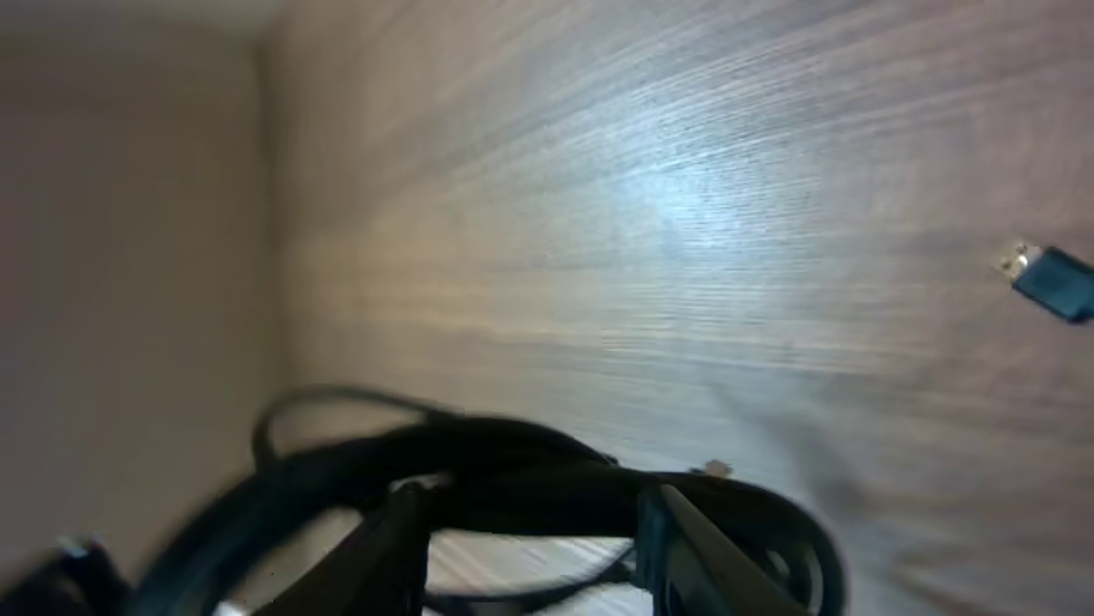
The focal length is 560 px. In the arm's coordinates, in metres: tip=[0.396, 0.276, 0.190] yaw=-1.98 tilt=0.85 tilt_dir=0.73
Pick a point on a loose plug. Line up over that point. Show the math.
Loose plug: at (1046, 278)
Spot straight below the gripper: (881, 354)
Offset right in the picture ≈ 0.049 m
Offset up in the picture ≈ 0.034 m
Picture right, in the arm's axes = (cos(yaw), sin(yaw)) = (cos(-1.98), sin(-1.98)) = (-0.398, -0.917)
Picture up, in the arm's axes = (-sin(yaw), cos(yaw)) = (0.917, -0.398)
Move = offset right × picture right + offset up × picture up = 0.049 × (-0.398, -0.917) + 0.034 × (0.917, -0.398) = (0.012, -0.058) m
New position = tip + move = (0.396, 0.276) + (0.012, -0.058) = (0.408, 0.218) m
Distance to move = √(0.012² + (-0.058)²) = 0.059 m
Lined up before the move (within 0.02 m)? 0.059 ≥ 0.02, so no
